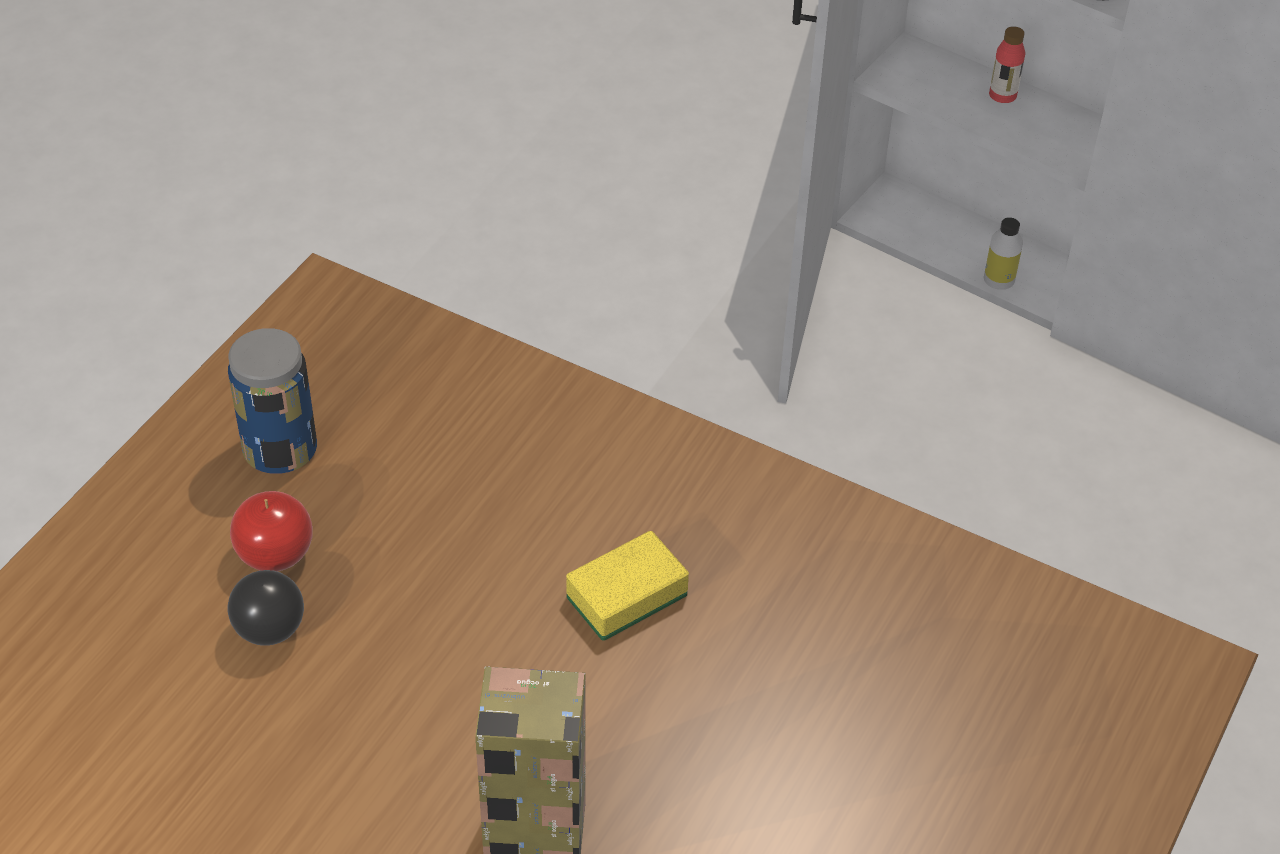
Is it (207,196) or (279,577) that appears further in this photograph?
(207,196)

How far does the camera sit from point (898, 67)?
10.932 ft

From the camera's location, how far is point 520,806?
1638 mm

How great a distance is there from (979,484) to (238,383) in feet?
5.06

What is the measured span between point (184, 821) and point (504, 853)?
274mm

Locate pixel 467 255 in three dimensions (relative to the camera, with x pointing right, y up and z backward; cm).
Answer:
(-28.9, 28.7, -348.1)

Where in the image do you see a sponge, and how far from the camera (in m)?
(627,585), 1.867 m

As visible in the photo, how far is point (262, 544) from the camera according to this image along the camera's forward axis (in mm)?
1865

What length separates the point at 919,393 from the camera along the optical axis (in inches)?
129.53

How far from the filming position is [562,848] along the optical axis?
1.68 m

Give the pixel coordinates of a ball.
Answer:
(265, 607)

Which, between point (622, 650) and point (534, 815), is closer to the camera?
point (534, 815)

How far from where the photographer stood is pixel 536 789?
1618 millimetres

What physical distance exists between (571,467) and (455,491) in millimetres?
114

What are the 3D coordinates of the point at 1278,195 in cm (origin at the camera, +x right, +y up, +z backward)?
(90.3, 32.7, -294.2)

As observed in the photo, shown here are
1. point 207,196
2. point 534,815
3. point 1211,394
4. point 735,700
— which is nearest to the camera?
point 534,815

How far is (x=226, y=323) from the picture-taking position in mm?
3363

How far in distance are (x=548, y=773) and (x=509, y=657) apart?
0.27m

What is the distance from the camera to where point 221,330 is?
3.35 meters
